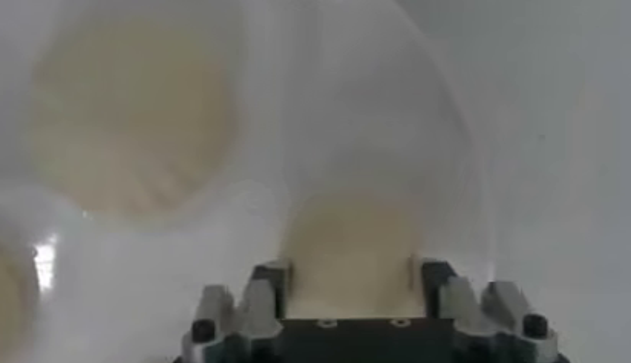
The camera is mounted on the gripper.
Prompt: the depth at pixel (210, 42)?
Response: Approx. 8.3 in.

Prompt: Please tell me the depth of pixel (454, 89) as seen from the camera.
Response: Approx. 9.5 in.

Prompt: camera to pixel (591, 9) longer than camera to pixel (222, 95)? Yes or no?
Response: Yes.

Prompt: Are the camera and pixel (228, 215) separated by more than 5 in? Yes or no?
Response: Yes.

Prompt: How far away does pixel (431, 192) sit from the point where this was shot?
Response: Approx. 9.4 in.

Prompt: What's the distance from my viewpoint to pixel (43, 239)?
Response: Approx. 8.4 in.

